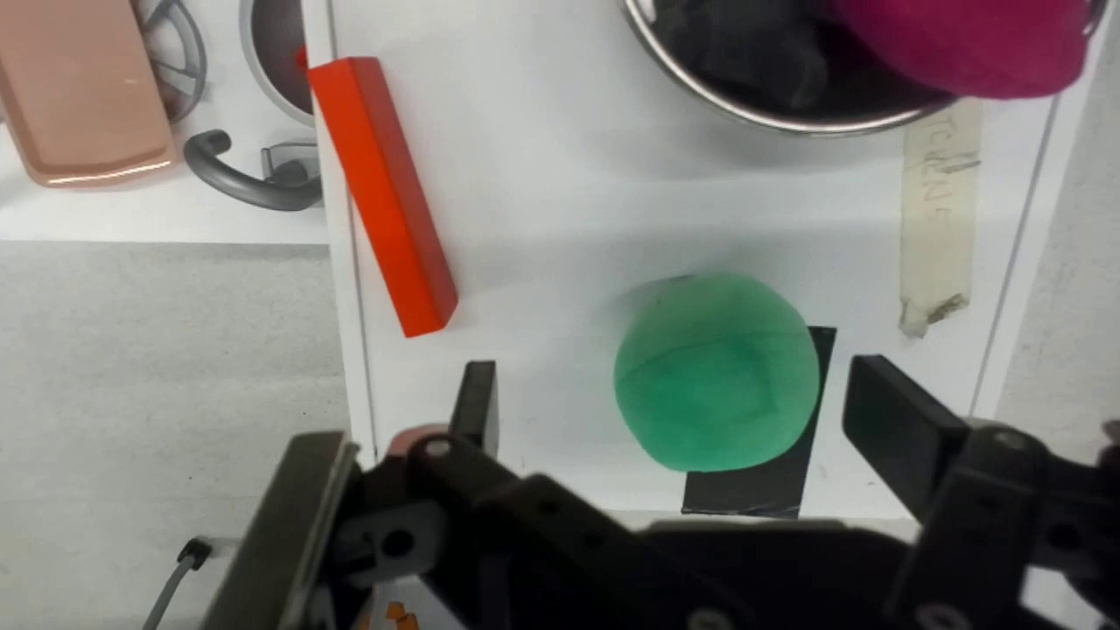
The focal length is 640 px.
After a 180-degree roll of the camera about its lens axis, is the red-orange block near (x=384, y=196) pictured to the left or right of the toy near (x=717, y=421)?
right

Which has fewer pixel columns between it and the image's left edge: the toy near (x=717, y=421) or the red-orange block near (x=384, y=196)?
the red-orange block

